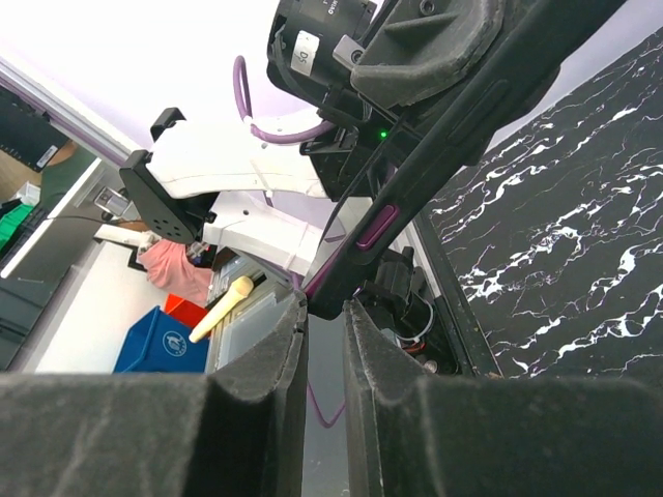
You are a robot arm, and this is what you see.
| farther from lens, the surface at x=623, y=233 or the surface at x=6, y=340 | The surface at x=6, y=340 |
| depth at the surface at x=28, y=286 | 83 inches |
| the surface at x=220, y=348 camera range | 38 inches |
| foreground pick, the surface at x=456, y=362 vs the surface at x=37, y=76 | The surface at x=456, y=362 |
| the surface at x=220, y=348 to the surface at x=37, y=76 dist | 25 inches |
| the surface at x=170, y=323 camera depth | 92 inches |
| estimated 3D distance, the surface at x=170, y=323 to the surface at x=28, y=286 | 29 inches |
| point-to-point distance the surface at x=623, y=233–the surface at x=456, y=362 | 10 inches |
